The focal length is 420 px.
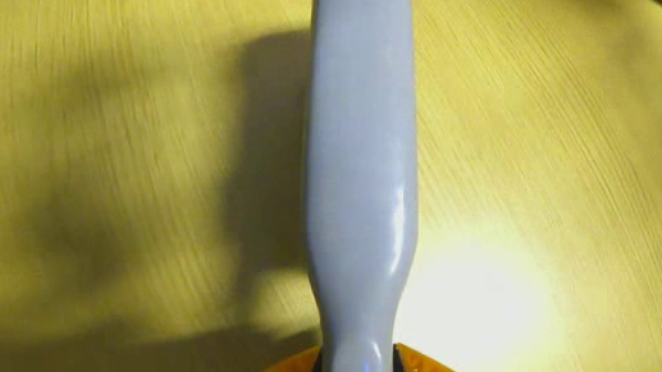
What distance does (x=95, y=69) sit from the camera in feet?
0.611

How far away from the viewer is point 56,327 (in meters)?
0.154

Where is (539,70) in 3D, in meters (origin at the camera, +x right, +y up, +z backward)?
(0.126, 0.079, -0.216)

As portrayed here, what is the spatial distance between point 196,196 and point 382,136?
10.5cm

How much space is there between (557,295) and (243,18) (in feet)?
0.782

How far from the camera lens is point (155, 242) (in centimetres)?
17.1

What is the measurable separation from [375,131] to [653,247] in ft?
0.721

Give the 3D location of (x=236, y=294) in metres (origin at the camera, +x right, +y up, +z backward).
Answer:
(-0.041, -0.053, -0.168)

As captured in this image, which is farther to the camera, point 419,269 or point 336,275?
point 419,269

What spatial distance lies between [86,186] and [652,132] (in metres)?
0.345

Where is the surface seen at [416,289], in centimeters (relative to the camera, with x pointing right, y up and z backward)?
(3.8, -5.4, -17.8)

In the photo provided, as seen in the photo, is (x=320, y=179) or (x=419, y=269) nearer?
(x=320, y=179)

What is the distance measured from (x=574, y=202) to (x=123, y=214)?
0.762 ft

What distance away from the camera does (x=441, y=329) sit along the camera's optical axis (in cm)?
17.5

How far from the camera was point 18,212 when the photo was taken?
165 millimetres

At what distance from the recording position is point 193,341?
0.528 ft

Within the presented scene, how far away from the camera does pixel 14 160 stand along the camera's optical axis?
17.0 centimetres

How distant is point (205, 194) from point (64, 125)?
0.091 m

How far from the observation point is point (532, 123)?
20.6cm

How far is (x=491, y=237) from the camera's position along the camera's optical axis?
18.9cm

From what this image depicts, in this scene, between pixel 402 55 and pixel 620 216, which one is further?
pixel 620 216
